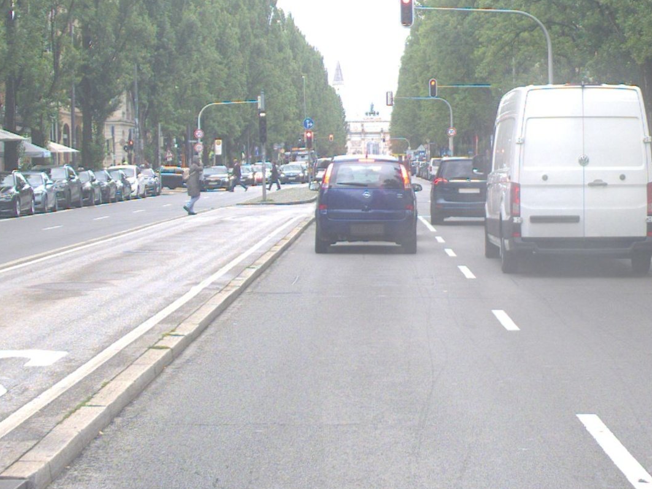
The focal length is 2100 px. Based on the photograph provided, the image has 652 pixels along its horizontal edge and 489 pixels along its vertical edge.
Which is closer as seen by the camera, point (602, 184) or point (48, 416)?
point (48, 416)

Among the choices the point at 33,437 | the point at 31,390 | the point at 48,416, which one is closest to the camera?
the point at 33,437

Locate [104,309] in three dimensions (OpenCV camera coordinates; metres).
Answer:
(-2.08, 0.61, 19.91)

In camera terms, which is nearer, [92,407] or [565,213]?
[92,407]

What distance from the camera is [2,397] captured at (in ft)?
41.5

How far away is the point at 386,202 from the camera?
33785 mm

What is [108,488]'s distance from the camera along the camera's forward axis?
9.94 m

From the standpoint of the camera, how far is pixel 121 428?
11798 millimetres

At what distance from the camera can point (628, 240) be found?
89.2 feet

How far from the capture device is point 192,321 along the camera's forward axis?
1837 centimetres

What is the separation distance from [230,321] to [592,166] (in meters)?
9.10

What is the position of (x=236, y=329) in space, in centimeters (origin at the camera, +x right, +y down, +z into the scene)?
(-79, 75, 1868)

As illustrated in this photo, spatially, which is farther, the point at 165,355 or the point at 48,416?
the point at 165,355

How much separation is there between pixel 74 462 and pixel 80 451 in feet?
0.46

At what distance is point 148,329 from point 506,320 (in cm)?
400

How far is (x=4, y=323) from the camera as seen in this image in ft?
59.0

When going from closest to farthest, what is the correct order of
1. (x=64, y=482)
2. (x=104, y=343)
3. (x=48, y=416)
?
(x=64, y=482), (x=48, y=416), (x=104, y=343)

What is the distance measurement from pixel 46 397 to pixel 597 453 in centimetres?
351

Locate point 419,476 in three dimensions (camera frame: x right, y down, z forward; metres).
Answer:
(0.45, 1.11, 10.18)

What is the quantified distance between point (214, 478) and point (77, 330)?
7616mm

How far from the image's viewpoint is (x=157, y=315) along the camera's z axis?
62.7 feet

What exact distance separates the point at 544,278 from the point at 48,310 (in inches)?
352

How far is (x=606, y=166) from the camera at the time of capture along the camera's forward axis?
2714 cm
